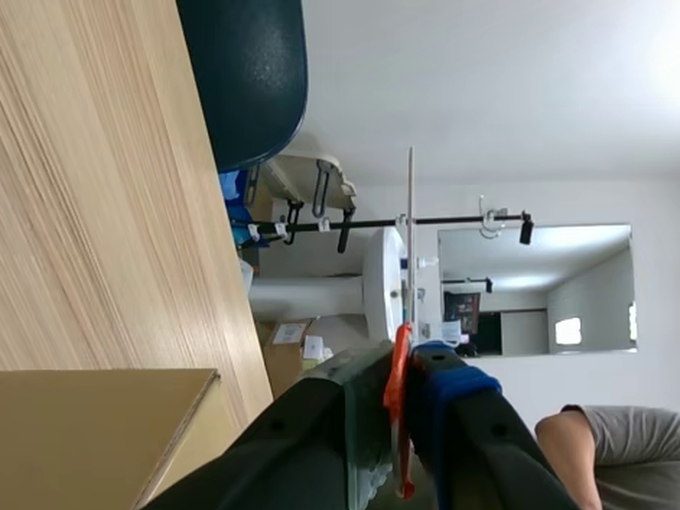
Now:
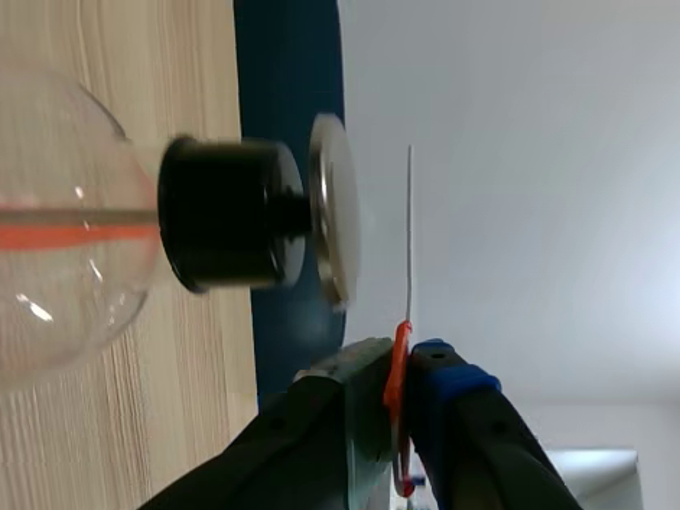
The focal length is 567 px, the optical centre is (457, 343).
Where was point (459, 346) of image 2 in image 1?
[445, 117]
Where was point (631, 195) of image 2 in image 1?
out of view
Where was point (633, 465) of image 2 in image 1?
[625, 241]
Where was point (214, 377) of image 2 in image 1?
[154, 137]
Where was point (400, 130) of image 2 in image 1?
out of view
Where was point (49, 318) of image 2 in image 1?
out of view
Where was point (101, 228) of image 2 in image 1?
out of view
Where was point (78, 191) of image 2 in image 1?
out of view
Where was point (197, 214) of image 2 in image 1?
out of view
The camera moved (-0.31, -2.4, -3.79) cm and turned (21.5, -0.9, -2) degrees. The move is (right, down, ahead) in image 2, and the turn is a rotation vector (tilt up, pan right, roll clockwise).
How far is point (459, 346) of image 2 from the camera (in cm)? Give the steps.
Same point in image 1: (445, 117)
Lens distortion: small
With the camera's turn undone = (445, 117) rotated by (-21.5, 0.9, 2) degrees = (458, 341)
Disparity in y = 341 − 346 = -5 px, too small to triangulate
Depth by eye ≈ 206.2 cm
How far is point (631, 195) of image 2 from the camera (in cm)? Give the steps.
Same point in image 1: out of view, so can't triangulate
Depth by eye ≈ 132.4 cm
